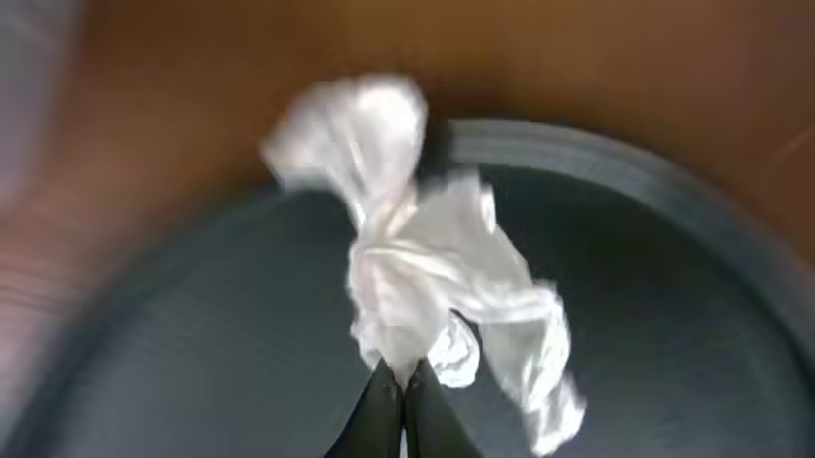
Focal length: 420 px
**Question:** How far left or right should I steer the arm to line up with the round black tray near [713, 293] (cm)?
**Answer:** Right 11.7 centimetres.

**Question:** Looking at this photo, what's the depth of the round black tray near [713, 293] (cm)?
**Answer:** Roughly 15.6 centimetres.

